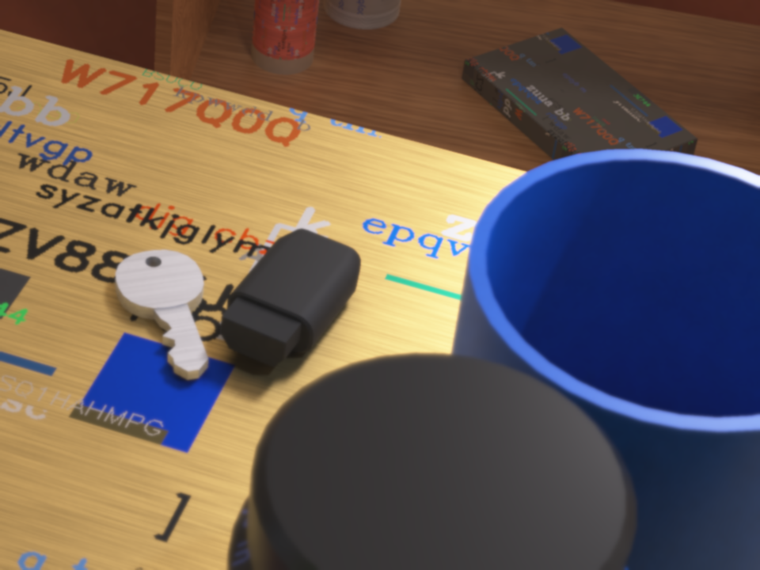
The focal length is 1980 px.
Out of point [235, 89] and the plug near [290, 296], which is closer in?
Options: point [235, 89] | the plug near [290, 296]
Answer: the plug near [290, 296]
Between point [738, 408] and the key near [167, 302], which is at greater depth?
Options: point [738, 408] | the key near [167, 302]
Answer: the key near [167, 302]
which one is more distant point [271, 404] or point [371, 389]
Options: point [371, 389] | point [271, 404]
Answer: point [271, 404]
